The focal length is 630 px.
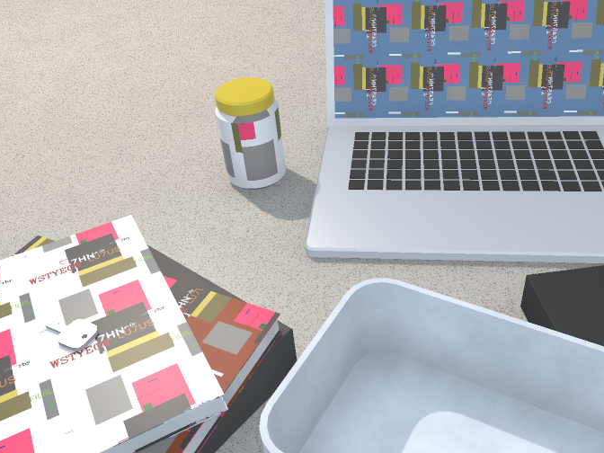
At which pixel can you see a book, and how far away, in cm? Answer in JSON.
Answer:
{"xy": [91, 386], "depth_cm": 38.3}

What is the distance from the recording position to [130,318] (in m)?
0.424

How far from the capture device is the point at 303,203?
25.23 inches

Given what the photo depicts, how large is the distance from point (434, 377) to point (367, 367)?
50 millimetres

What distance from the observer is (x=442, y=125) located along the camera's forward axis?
0.714m

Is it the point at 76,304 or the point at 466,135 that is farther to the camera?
the point at 466,135

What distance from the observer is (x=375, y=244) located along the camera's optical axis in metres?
0.563

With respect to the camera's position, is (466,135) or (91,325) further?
(466,135)

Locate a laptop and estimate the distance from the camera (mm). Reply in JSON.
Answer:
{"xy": [484, 135], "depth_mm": 689}

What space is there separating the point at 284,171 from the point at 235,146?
6.9cm

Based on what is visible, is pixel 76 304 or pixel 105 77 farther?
pixel 105 77

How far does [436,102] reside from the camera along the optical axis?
2.320 ft

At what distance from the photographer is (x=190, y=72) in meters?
0.913

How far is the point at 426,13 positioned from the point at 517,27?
0.323ft

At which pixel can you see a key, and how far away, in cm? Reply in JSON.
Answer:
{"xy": [74, 333], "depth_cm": 41.3}

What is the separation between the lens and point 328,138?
713 millimetres

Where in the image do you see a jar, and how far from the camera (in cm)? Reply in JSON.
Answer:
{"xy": [250, 132], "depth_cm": 61.7}

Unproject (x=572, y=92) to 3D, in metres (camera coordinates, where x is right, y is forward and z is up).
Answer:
(0.297, 0.681, 0.148)

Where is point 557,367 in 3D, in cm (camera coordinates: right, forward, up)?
(16.3, 39.7, -9.0)

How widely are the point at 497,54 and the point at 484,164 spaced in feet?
0.432

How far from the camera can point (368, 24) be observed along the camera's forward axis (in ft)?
2.277
